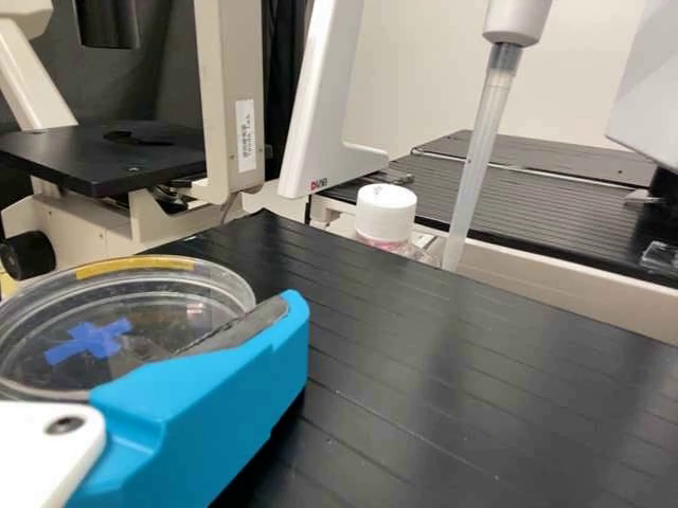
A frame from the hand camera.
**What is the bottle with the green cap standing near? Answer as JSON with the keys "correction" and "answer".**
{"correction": "The bottle's cap is white, not green.", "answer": "It is near a long translucent pipette tip."}

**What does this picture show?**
A blue gripper holds a clear round dish marked with a blue cross above a black grooved surface, with a white-capped bottle, a pipette tip and lab instruments behind it.

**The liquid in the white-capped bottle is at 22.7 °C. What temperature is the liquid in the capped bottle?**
22.7 °C

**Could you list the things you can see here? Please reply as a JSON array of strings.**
["clear round dish", "blue gripper finger", "bottle with a white cap", "translucent pipette tip", "black grooved surfaces", "microscope-like instrument", "white equipment housing"]

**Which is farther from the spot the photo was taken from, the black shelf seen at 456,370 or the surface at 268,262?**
The surface at 268,262

